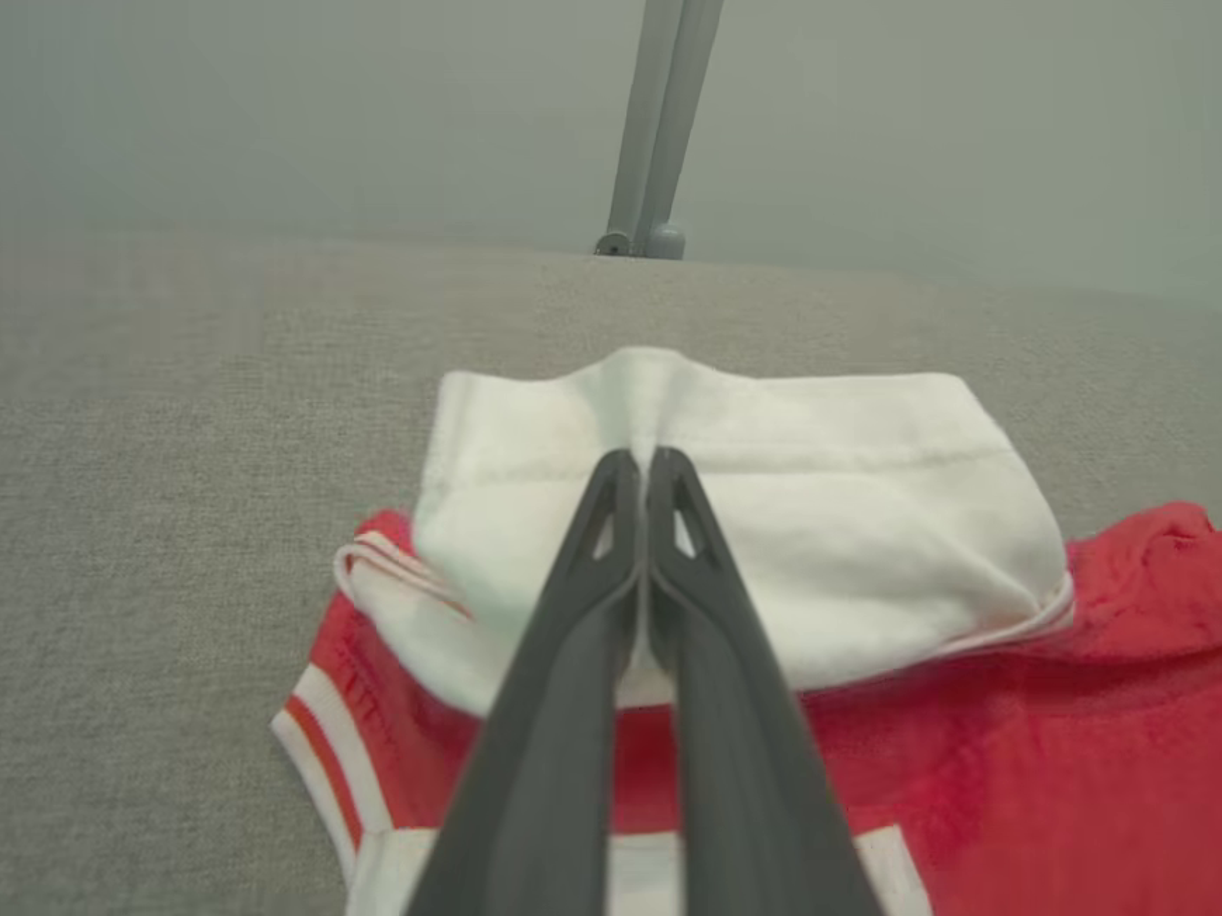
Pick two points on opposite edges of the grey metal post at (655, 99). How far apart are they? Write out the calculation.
Actual size ≈ 6.7 cm
Endpoints: (627, 95), (697, 107)
Apparent size = sqrt((697 - 627)^2 + (107 - 95)^2) = 71 px
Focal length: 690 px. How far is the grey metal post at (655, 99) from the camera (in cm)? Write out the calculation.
Distance = focal length * actual size / apparent size = 690 * 6.7 / 71 = 65.1 cm
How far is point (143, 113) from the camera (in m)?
0.527
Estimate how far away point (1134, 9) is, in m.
0.642
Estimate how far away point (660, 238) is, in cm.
71.4
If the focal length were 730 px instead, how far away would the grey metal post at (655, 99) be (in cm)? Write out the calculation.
Distance = focal length * actual size / apparent size = 730 * 6.7 / 71 = 68.9 cm
